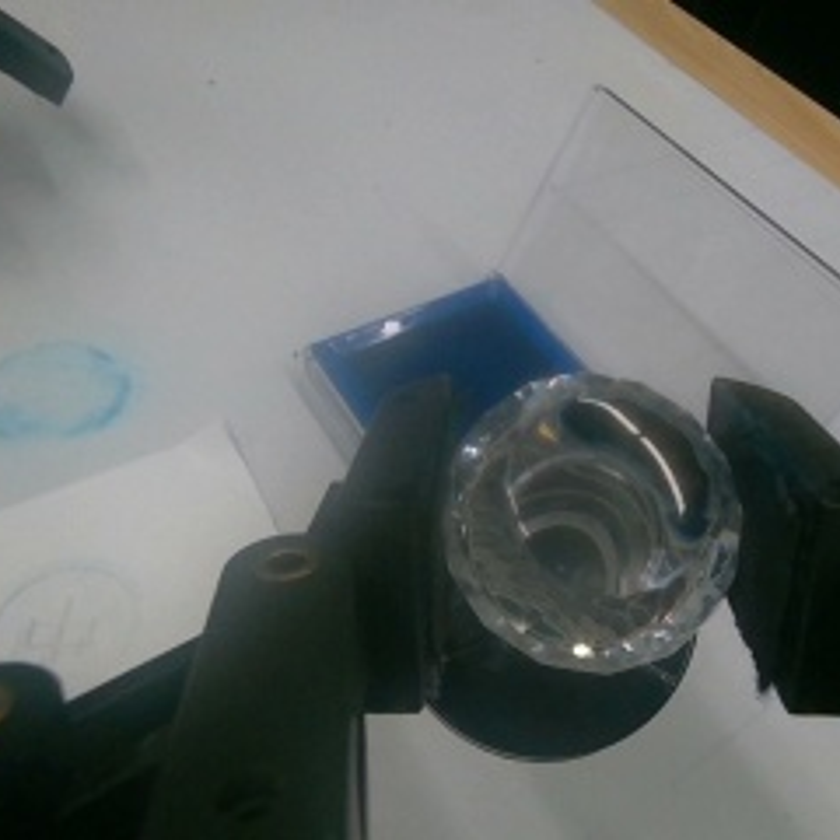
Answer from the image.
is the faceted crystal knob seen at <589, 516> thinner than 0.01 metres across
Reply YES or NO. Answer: NO
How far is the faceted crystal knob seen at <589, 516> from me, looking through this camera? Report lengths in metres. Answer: 0.090 metres
